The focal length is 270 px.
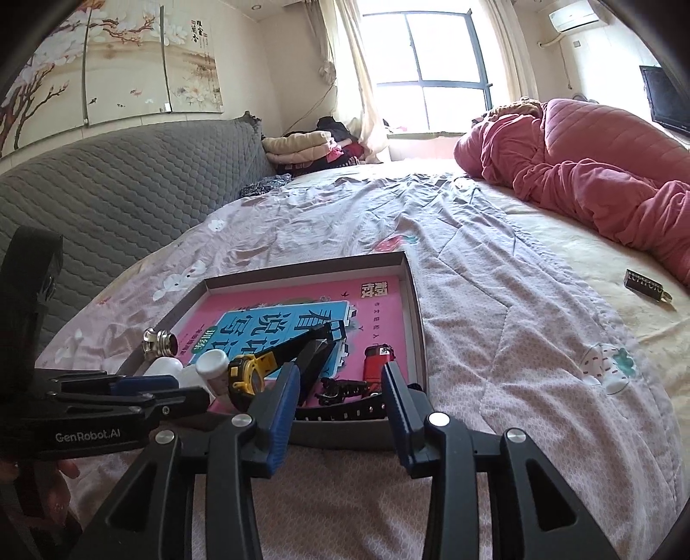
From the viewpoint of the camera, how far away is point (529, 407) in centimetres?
14.4

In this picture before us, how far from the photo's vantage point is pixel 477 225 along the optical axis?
429 mm

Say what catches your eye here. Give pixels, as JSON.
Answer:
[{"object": "grey padded headboard", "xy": [108, 181]}, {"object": "small dark keychain", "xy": [644, 284]}]

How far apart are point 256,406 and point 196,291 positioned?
0.330m

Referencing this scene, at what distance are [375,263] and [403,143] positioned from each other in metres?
2.715

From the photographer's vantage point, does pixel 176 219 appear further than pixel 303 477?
Yes

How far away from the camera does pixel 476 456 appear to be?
0.061m

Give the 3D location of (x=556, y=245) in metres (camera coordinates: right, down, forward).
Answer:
(0.374, -0.098, 0.342)

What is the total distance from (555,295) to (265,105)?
288.5cm

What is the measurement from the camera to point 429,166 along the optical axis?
106.6 cm

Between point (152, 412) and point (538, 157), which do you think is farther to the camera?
point (538, 157)

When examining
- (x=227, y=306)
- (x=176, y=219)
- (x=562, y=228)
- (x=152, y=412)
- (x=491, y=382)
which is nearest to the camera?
(x=152, y=412)

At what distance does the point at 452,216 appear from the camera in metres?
0.488

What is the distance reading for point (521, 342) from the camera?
19.1cm

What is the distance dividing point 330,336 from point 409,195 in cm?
49.9

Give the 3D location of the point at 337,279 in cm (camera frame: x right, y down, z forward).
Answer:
(-0.7, -2.8, 34.1)

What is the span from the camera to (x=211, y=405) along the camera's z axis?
0.197m

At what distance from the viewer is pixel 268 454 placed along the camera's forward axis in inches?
2.71
